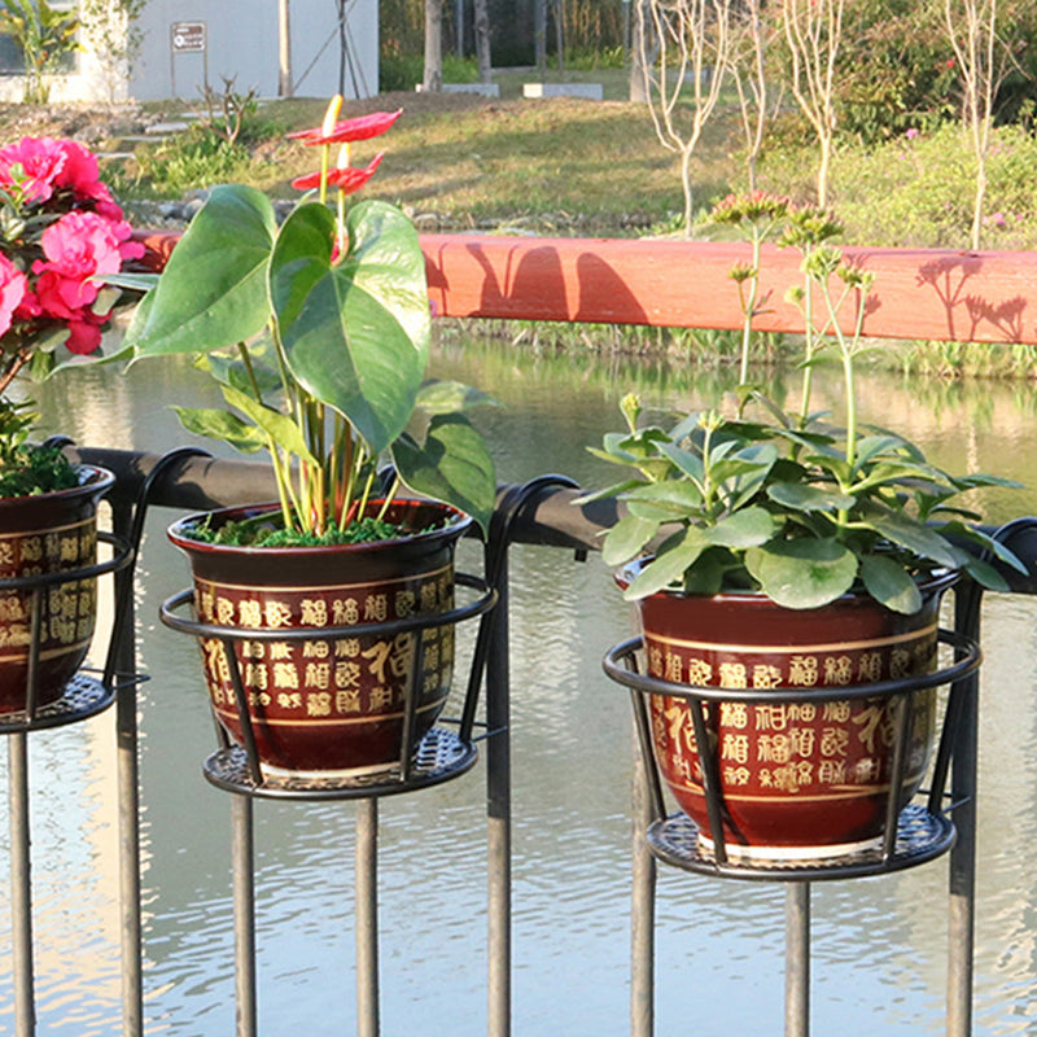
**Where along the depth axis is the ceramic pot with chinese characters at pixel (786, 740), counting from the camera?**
About 4.9ft.

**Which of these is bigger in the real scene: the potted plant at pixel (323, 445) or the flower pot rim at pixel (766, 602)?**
The potted plant.

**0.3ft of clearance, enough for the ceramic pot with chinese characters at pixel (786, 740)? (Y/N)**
N.

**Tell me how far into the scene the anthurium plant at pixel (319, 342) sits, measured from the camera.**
About 5.1ft.

